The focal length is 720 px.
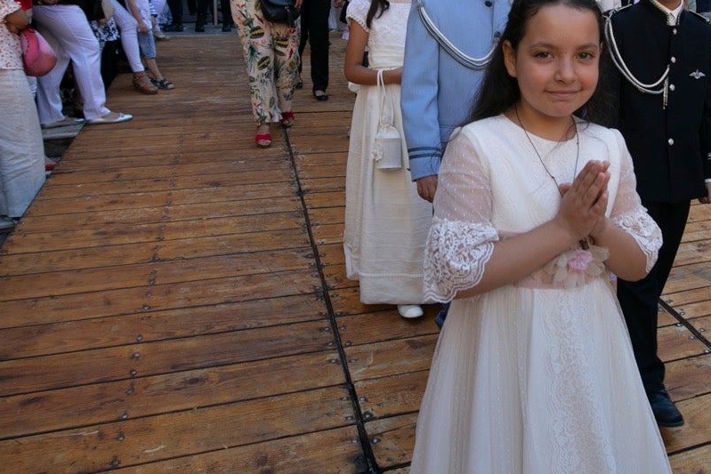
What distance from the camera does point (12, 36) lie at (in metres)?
4.91

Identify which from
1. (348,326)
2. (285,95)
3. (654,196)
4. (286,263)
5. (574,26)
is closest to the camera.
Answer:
(574,26)

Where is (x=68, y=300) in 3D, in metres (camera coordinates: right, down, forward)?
(-1.31, 0.28, 3.71)

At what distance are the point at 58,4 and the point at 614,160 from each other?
5.76 meters

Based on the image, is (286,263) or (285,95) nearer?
(286,263)

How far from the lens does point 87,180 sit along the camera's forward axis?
5229 millimetres

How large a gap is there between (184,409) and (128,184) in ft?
8.61

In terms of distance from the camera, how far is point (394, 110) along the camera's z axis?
11.1 ft

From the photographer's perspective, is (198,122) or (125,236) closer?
(125,236)

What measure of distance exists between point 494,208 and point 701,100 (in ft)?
4.26

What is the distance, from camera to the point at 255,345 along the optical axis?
10.7ft

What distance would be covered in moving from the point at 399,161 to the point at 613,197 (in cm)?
170

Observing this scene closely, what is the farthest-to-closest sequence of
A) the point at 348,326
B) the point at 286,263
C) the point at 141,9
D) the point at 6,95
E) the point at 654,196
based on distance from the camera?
the point at 141,9
the point at 6,95
the point at 286,263
the point at 348,326
the point at 654,196

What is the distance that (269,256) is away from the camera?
4.10 m

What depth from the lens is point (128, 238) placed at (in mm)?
4339

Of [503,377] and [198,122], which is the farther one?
[198,122]

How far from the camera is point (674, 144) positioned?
90.2 inches

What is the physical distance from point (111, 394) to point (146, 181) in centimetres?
243

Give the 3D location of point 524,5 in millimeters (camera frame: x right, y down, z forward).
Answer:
(380, -522, 1535)

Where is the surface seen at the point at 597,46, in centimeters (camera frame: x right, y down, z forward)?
(53, -42, 148)

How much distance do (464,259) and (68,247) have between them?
131 inches

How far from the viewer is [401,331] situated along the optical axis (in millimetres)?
3333

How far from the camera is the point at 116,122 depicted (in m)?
6.47
